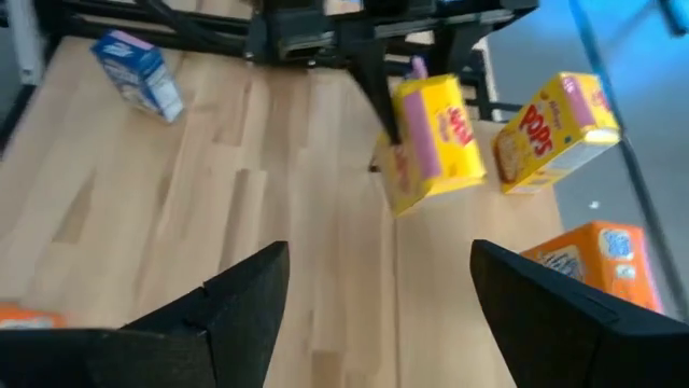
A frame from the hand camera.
The way the orange box at (596, 253) must go, vertically in the frame, to land at the yellow box at (563, 128) is up.
Keeping the gripper fixed, to line up with it the yellow box at (563, 128) would have to be pushed in this view to the left.
Increasing the gripper's distance from the orange box at (596, 253) requires a lateral move to the left.
